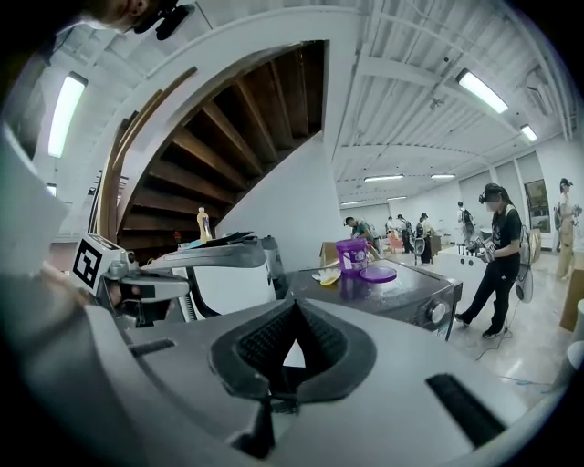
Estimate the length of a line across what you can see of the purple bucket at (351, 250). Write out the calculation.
Physical span ≈ 13.5 cm
Edges: (339, 257), (367, 257)
Span in the image = 367 - 339 = 28 px
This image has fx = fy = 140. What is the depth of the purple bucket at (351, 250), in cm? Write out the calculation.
Depth = focal length * physical span / span in the image = 140 * 13.5 / 28 = 67.5 cm
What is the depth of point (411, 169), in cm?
319.6
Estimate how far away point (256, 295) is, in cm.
57.0
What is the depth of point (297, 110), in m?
1.190
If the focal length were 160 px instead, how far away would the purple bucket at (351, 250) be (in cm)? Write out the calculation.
Depth = focal length * physical span / span in the image = 160 * 13.5 / 28 = 77.1 cm
